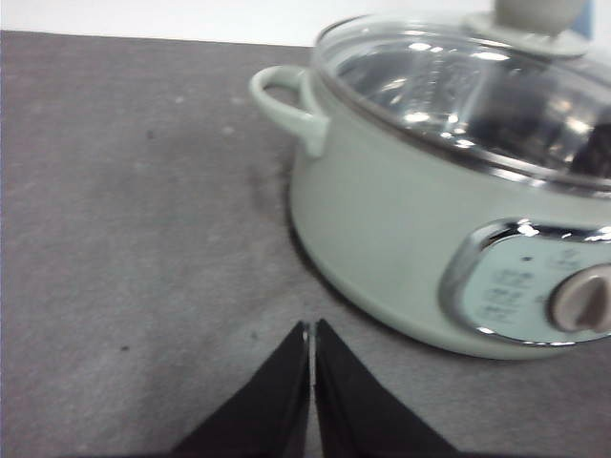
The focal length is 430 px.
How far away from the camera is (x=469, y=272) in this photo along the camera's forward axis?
0.677ft

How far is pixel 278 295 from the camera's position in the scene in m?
0.294

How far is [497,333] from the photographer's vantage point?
22.3cm

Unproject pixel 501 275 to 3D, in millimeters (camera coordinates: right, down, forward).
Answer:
(85, 22, 202)

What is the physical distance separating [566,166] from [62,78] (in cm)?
53.2

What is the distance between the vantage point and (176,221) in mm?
338

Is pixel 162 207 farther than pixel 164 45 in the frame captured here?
No

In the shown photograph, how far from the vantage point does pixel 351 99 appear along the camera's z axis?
0.220 metres

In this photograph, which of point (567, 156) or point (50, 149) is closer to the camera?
point (567, 156)

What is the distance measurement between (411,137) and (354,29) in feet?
0.526

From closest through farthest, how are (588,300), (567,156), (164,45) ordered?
(588,300)
(567,156)
(164,45)

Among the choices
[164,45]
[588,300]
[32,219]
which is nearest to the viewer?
[588,300]

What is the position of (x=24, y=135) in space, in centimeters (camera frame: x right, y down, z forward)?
(-27.1, -8.5, 40.2)

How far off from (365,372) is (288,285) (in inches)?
8.80

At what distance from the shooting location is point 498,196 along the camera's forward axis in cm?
19.0

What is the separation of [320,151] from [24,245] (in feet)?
0.712

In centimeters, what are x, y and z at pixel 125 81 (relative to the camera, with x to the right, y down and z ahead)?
(-22.8, -17.4, 51.7)

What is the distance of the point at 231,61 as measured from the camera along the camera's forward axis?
611 millimetres

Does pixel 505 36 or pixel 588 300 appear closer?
pixel 588 300

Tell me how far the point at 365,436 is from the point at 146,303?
0.244 metres

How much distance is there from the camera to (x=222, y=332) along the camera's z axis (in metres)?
0.266

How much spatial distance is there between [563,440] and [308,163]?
21.4cm

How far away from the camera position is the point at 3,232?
1.005ft
